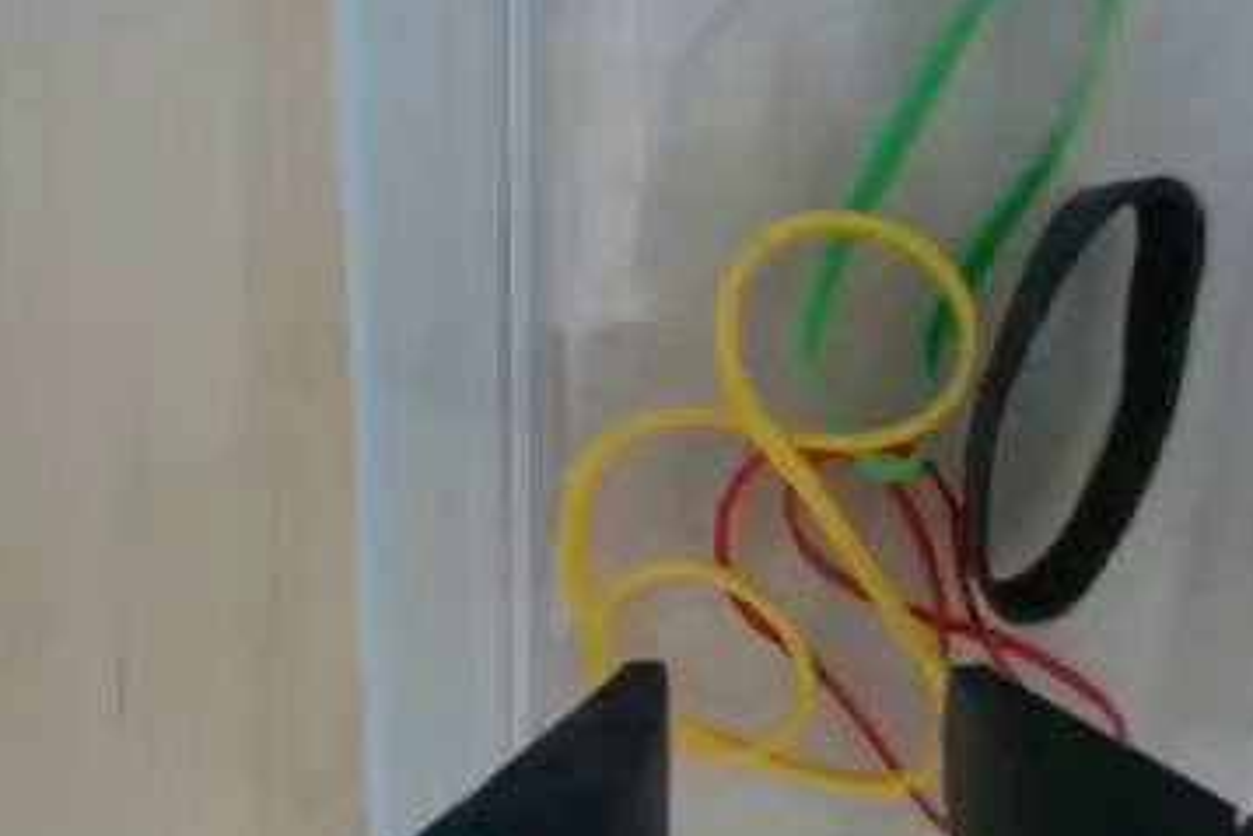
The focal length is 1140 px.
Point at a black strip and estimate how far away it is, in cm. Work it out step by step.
Position in the image: (1034, 592)
Opposite edges: (1008, 616), (1146, 179)
Span in pixels = √((1146 − 1008)² + (616 − 179)²) = 458 px
True span ≈ 5.8 cm
Depth = focal length × true span ÷ span in pixels = 1140 × 5.8 ÷ 458 = 14.4 cm
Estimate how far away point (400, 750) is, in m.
0.179
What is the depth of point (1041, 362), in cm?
16.2
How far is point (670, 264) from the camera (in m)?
0.159
